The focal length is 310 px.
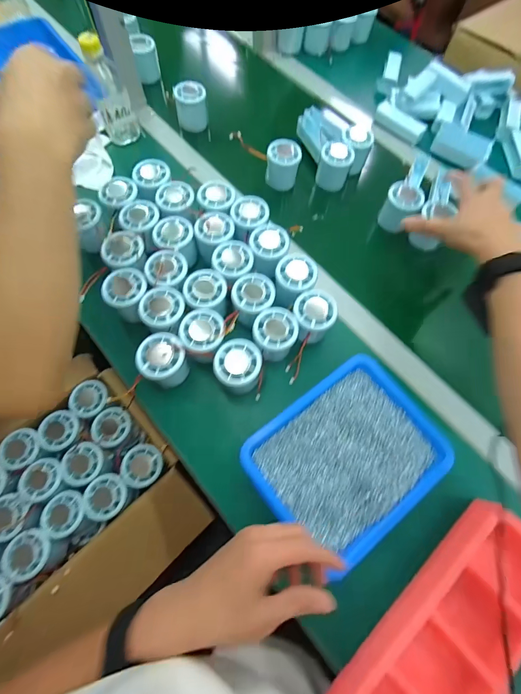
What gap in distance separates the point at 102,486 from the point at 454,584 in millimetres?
443

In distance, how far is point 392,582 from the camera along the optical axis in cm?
36.7

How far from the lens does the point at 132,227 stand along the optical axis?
17.86 inches

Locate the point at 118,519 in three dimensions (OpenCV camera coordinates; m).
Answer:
(-0.197, 0.240, 0.435)

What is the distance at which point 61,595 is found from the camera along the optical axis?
400mm

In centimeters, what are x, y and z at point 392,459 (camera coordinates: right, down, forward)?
(16.3, 13.8, 38.5)

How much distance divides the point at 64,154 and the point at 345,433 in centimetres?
40.6

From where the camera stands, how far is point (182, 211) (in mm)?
474

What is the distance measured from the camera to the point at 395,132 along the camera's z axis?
2.048ft

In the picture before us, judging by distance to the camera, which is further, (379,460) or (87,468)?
(87,468)

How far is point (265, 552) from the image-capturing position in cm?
26.7

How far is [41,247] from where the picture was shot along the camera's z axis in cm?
25.6

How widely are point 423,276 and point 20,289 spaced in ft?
2.004

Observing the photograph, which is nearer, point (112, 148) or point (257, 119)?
point (112, 148)

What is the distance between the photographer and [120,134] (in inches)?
23.14

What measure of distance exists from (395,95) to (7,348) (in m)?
0.779

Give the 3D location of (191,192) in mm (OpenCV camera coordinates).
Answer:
(-105, -236, 478)

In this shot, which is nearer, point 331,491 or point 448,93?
point 331,491

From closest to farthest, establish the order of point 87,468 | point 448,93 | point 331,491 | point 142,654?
1. point 142,654
2. point 331,491
3. point 87,468
4. point 448,93

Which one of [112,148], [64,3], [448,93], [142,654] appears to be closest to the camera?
[142,654]

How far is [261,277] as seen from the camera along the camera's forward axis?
1.403ft

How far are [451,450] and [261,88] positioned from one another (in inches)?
39.55

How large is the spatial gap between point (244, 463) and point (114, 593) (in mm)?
259
